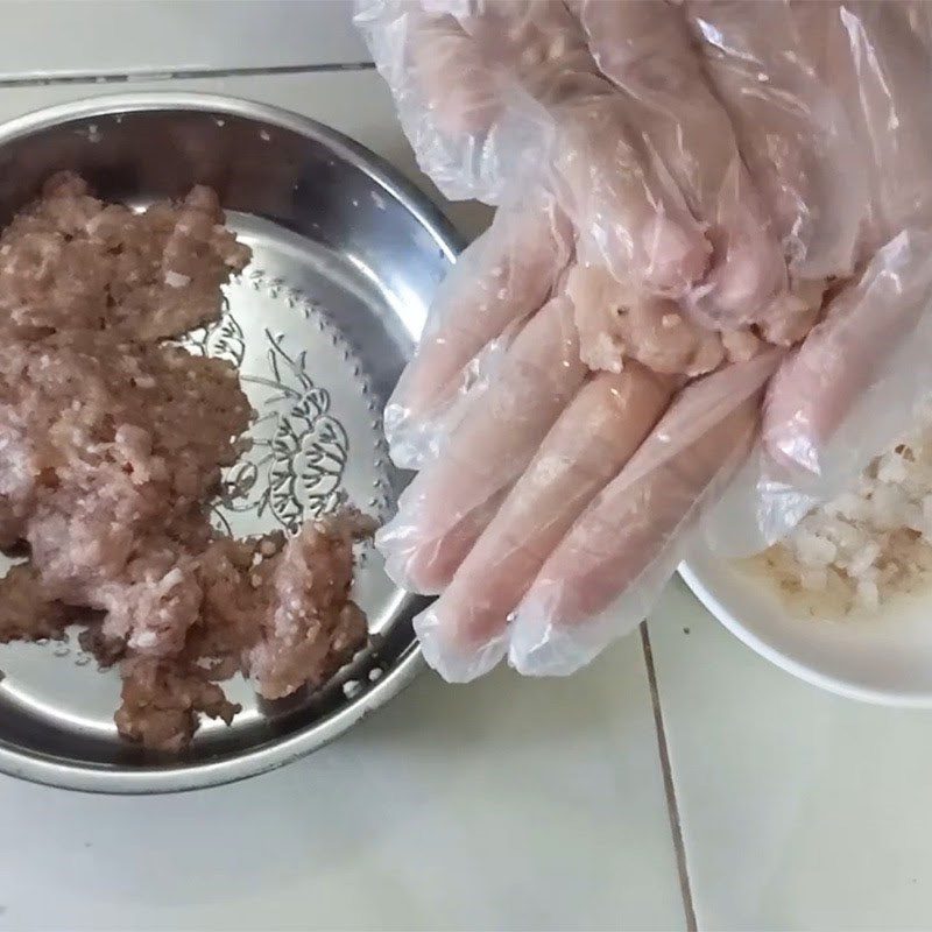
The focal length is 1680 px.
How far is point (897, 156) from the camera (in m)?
0.342
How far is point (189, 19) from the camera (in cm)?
48.6
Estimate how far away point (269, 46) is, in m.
0.485
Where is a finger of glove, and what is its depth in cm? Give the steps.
Pixel: (639, 525)
Edges: (527, 672), (771, 351)
Apparent size = √((771 - 527)² + (672 - 351)²) = 403 px
True size ≈ 8.2 cm
Distance = focal length · true size / apparent size = 1680 · 8.2 / 403 = 34.2 cm
